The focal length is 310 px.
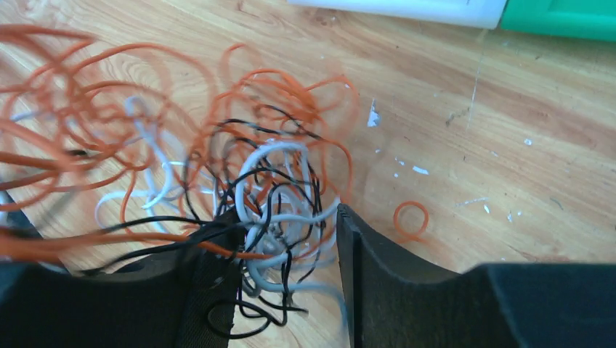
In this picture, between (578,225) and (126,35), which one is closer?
(578,225)

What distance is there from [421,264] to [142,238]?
215 mm

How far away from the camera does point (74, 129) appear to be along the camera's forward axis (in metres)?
0.281

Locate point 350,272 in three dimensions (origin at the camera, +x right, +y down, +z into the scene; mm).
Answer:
(15, 34, 106)

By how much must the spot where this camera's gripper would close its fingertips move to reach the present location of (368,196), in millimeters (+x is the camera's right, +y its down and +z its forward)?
(43, -5, 33)

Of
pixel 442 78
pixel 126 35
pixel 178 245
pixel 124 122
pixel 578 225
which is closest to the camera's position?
pixel 178 245

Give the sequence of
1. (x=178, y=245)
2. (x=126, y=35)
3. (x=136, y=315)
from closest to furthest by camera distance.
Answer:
(x=136, y=315)
(x=178, y=245)
(x=126, y=35)

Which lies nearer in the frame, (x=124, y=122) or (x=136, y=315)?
(x=136, y=315)

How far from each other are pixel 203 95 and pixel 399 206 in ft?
0.544

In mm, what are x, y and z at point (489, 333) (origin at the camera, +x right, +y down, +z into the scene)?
(20, 18, 34)

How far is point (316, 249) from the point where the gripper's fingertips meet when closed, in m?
0.044

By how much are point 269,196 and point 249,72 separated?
116mm

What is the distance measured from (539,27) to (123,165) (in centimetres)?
28.7

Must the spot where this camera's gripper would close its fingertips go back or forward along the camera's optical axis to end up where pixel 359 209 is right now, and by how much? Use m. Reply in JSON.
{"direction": "forward", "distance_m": 0.033}

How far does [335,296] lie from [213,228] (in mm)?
99

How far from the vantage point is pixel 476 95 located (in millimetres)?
171

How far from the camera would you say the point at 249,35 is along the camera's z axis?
9.21 inches

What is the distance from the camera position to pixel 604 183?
145mm

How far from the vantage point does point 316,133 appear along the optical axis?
0.658 feet

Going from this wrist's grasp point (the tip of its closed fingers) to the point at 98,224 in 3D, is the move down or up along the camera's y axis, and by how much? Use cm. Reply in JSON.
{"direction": "down", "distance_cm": 2.3}

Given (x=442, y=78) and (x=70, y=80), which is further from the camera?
(x=70, y=80)

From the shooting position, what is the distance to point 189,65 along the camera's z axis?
0.250 metres

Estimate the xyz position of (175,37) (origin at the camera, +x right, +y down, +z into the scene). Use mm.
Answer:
(-109, -114, 261)

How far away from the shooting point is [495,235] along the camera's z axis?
15.6 centimetres

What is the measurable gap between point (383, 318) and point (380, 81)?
0.515 feet

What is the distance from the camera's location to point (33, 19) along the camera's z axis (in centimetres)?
34.4

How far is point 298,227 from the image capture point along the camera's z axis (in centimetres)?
16.4
